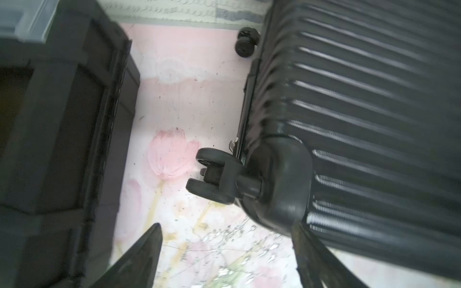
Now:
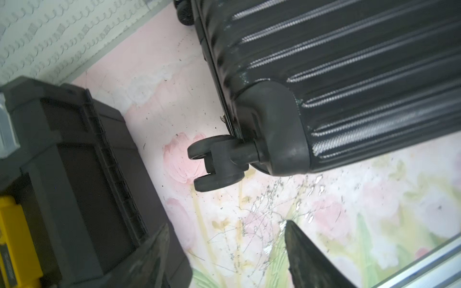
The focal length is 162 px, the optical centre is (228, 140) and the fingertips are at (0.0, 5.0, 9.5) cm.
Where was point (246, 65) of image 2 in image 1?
[287, 120]
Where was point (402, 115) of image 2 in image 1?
[378, 230]
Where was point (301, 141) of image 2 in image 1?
[302, 203]
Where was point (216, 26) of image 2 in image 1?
[278, 78]
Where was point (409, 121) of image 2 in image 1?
[381, 238]
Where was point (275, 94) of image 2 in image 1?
[300, 156]
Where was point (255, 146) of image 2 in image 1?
[261, 184]
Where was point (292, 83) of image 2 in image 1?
[315, 156]
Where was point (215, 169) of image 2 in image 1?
[220, 182]
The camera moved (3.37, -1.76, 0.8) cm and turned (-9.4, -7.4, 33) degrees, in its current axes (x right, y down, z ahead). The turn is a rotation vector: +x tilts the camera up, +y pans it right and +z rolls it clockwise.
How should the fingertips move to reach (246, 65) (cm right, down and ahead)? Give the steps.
Same point in image 1: (287, 120)
Lens distortion: small
Corrected for the turn = (287, 120) rotated by (9.4, 7.4, -33) degrees = (284, 53)
Parallax in x = 284 - 246 = 38 px
Pixels from centre = 284 - 228 = 56 px
Depth = (focal length * move right - pixels from centre * move ahead) / parallax = (162 * 3.37 - 56 * 0.8) / 38 = (545.94 - 44.8) / 38 = 501.14 / 38 = 13.2 cm
Right of the camera: about 1.5 cm
Down from the camera: about -5.7 cm
From the fingertips = (right, down, depth) - fingertips = (1.5, -5.7, 13.2) - (0.0, 5.0, 9.5) = (1.5, -10.7, 3.7) cm
Between the fingers? no
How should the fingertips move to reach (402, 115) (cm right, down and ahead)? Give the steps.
Same point in image 1: (378, 230)
Lens distortion: small
Corrected for the turn = (378, 230) rotated by (9.4, 7.4, -33) degrees = (438, 100)
Parallax in x = 438 - 402 = 36 px
Pixels from centre = 438 - 228 = 210 px
Depth = (focal length * move right - pixels from centre * move ahead) / parallax = (162 * 3.37 - 210 * 0.8) / 36 = (545.94 - 168) / 36 = 377.94 / 36 = 10.5 cm
Right of the camera: about 11.4 cm
Down from the camera: about -1.5 cm
From the fingertips = (right, down, depth) - fingertips = (11.4, -1.5, 10.5) - (0.0, 5.0, 9.5) = (11.4, -6.5, 1.0) cm
Between the fingers? no
